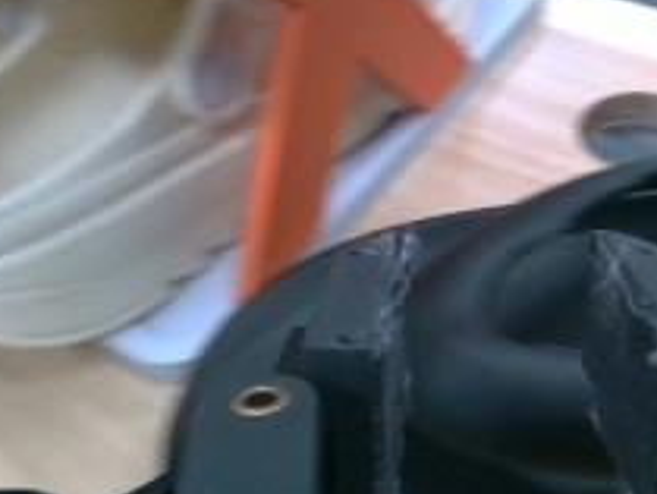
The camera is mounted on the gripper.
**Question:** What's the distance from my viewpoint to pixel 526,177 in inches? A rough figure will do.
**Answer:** 10 inches

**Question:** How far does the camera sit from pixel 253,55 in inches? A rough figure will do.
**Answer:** 9 inches

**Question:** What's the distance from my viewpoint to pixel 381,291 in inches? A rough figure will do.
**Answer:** 3 inches

